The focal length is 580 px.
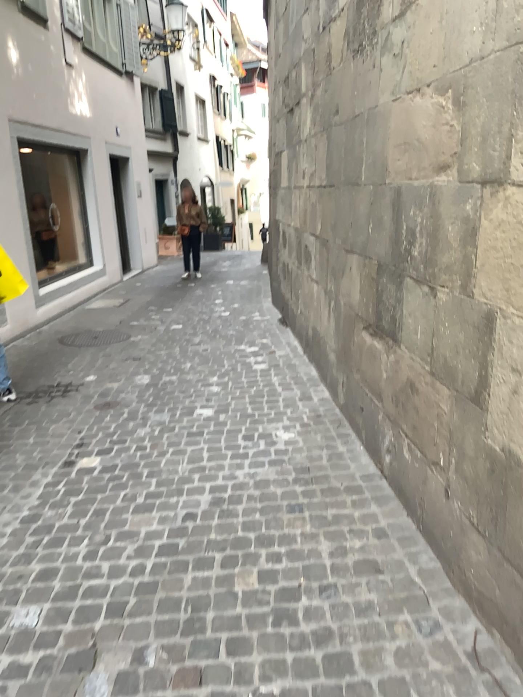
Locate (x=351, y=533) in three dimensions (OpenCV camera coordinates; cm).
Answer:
(37, 79, 240)

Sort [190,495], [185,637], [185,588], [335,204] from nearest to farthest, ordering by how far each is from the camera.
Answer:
[185,637], [185,588], [190,495], [335,204]

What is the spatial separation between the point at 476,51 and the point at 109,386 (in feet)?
11.6

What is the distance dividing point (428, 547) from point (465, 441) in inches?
22.6

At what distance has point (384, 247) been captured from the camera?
2709mm

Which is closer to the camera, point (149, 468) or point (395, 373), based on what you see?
point (395, 373)

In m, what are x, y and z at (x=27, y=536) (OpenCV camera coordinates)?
(-1.04, 0.88, 2.61)

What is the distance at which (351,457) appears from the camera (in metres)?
3.08

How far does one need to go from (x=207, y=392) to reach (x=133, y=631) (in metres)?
2.35

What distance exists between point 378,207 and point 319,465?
1330mm

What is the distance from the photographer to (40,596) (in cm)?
220

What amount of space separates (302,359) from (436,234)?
2.80 metres

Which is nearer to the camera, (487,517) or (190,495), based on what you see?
(487,517)

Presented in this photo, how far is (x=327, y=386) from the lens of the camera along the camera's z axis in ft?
13.5

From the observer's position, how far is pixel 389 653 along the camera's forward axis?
1.78 metres

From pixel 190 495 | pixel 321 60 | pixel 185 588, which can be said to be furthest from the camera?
pixel 321 60

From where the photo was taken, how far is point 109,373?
4836 mm

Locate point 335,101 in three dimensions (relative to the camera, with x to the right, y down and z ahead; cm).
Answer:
(44, -143, 346)

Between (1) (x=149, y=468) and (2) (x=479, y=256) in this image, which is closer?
(2) (x=479, y=256)

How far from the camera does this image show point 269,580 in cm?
216

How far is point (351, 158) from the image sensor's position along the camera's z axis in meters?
3.16

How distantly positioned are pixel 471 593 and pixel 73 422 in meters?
2.79

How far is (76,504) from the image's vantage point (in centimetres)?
283
